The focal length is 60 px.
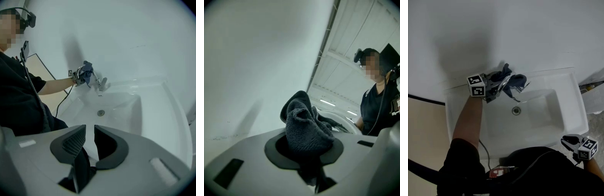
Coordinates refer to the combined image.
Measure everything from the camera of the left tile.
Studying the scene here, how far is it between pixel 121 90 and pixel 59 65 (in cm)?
79.5

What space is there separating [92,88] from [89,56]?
0.331 meters

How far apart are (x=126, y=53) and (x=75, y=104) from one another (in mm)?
647

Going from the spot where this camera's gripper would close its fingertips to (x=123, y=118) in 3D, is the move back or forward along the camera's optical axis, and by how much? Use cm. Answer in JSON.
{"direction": "forward", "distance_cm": 28.4}

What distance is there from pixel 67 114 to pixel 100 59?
23.38 inches

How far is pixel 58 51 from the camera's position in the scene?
460mm

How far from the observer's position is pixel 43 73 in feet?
2.332

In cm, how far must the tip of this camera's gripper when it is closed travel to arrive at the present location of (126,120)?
35.8

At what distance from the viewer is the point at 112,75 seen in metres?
0.454

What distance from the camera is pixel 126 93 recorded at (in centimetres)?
38.4

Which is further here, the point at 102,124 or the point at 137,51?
the point at 102,124

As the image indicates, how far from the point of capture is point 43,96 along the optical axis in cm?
71.9

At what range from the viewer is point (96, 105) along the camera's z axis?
586mm

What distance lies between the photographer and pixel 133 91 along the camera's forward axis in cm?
37.4

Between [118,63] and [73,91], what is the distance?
67.3 cm

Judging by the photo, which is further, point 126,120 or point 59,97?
point 59,97

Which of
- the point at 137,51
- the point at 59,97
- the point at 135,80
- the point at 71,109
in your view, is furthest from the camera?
the point at 59,97

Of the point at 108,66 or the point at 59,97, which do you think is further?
the point at 59,97

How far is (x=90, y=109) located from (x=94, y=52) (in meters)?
0.517

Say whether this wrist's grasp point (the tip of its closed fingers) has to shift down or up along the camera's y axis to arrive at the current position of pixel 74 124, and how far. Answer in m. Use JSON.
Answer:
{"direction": "down", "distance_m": 0.207}

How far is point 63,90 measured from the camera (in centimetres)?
98.9

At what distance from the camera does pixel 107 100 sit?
1.641 feet

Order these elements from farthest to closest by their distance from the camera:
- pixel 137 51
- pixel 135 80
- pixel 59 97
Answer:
pixel 59 97 → pixel 135 80 → pixel 137 51

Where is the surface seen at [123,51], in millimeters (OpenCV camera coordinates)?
(172, -299, 298)

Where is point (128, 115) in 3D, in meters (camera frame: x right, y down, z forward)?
(0.222, 0.127, 0.387)

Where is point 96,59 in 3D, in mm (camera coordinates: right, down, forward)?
(-8, -307, 413)

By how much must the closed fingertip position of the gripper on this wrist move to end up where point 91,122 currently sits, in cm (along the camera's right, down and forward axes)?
(-3.6, 16.1, 36.9)
